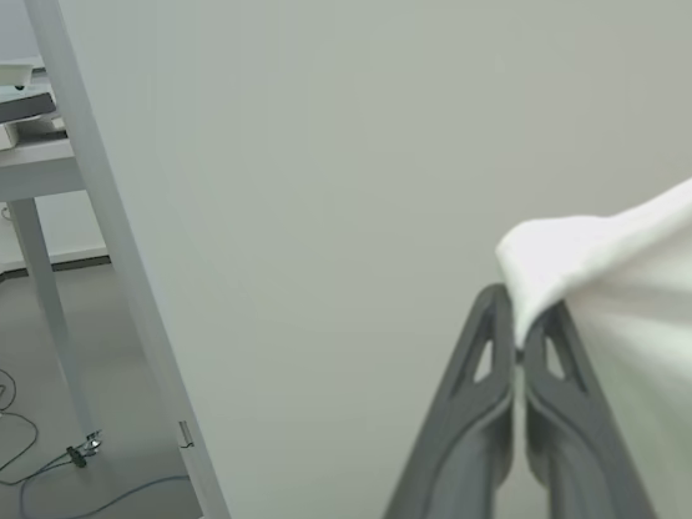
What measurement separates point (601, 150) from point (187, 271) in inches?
16.44

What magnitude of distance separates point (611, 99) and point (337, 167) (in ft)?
0.857

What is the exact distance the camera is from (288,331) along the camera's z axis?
653mm

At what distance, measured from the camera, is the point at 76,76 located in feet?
1.787

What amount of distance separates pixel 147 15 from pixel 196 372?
348mm

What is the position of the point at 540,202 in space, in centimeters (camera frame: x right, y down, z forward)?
(18.5, -5.6, 56.3)

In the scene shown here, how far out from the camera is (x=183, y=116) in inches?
22.93

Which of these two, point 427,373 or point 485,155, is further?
point 427,373

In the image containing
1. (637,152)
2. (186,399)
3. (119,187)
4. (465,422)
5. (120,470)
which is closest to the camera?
(465,422)

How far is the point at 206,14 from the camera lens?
543 millimetres

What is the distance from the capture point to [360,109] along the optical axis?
55.8 cm

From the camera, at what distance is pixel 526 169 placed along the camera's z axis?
21.82 inches

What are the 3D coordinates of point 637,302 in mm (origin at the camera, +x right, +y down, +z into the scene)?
(55, 8, 107)

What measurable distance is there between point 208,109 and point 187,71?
0.034 m

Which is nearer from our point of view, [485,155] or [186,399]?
[485,155]

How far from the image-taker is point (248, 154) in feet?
1.939

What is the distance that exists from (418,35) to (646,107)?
0.218 meters

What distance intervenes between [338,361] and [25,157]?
386 millimetres

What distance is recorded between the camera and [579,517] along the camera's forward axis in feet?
0.201

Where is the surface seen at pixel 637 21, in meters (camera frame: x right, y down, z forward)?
(0.251, -0.210, 0.489)

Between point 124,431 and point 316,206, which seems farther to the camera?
point 124,431

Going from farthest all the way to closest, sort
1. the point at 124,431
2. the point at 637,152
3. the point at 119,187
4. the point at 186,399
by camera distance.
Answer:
the point at 124,431
the point at 186,399
the point at 119,187
the point at 637,152

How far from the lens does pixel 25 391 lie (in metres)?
2.058
